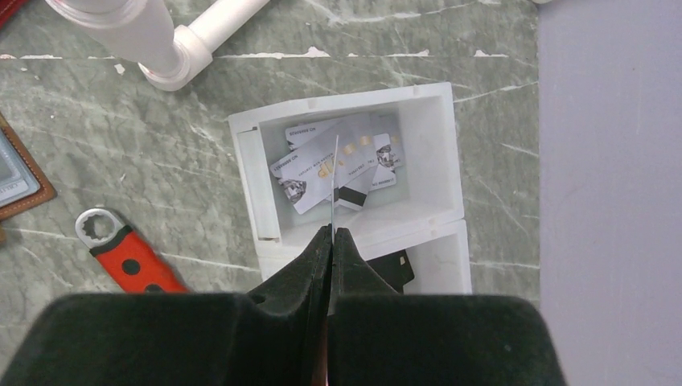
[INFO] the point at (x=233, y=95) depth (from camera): 31 cm
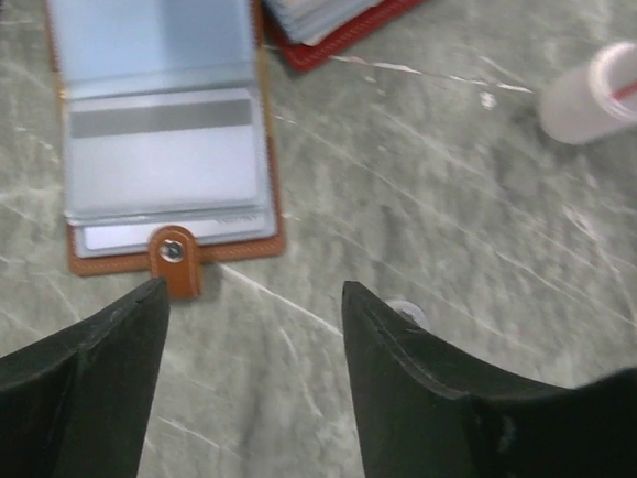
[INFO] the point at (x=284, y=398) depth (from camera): 23 cm
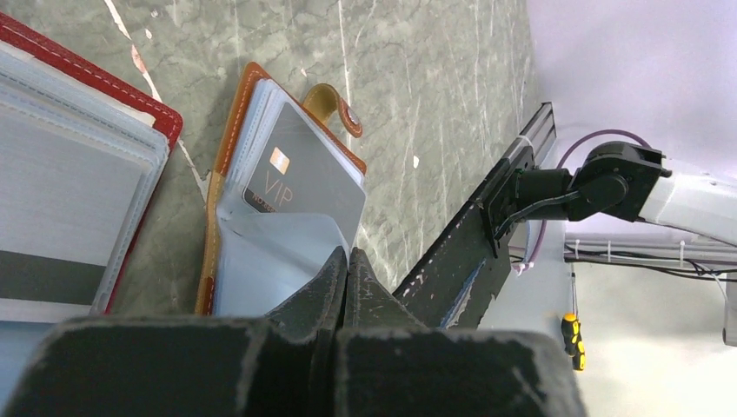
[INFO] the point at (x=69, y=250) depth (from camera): 11 cm
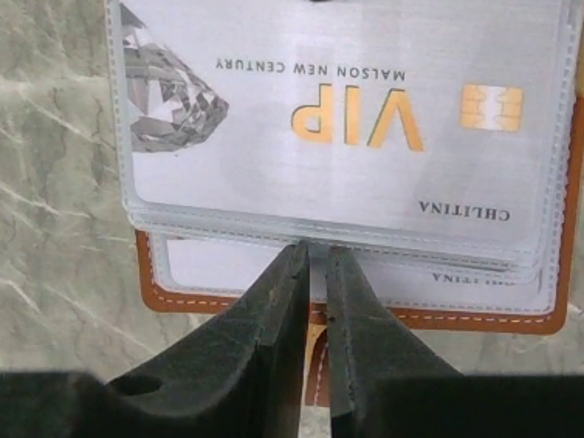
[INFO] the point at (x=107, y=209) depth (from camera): 17 cm
